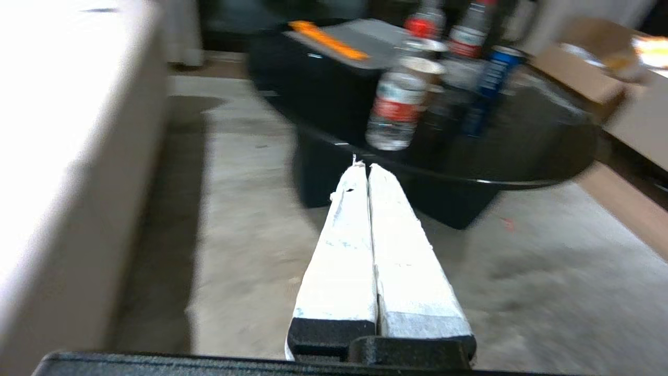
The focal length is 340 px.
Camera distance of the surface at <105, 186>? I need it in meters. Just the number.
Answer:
0.559
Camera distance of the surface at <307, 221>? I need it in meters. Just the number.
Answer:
1.031
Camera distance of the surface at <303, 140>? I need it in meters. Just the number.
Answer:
0.870
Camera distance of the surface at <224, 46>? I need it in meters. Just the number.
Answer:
1.827
